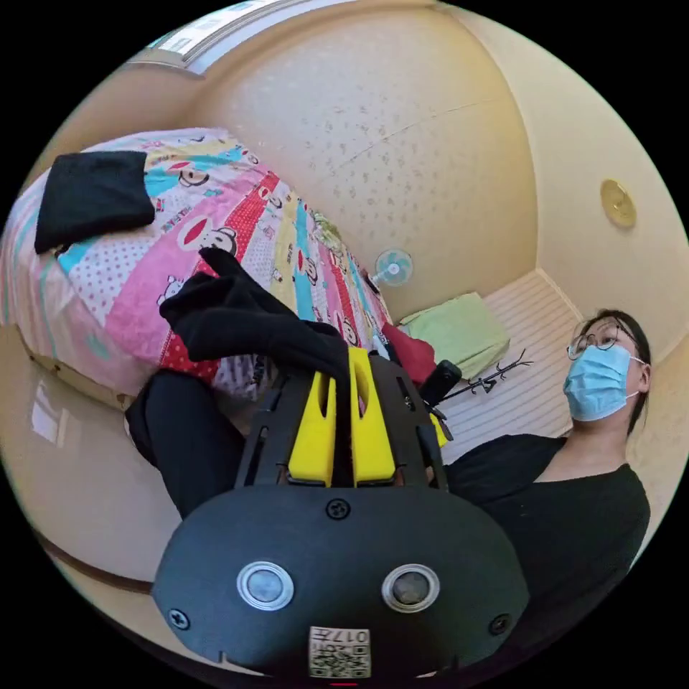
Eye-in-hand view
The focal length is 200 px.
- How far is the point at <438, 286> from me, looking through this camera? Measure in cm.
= 254.4
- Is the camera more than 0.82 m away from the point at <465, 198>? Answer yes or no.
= yes
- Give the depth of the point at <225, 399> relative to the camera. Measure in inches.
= 16.0
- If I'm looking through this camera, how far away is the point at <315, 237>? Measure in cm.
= 131.6
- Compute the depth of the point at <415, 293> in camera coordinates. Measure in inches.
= 103.3
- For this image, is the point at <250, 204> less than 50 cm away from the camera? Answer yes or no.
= no
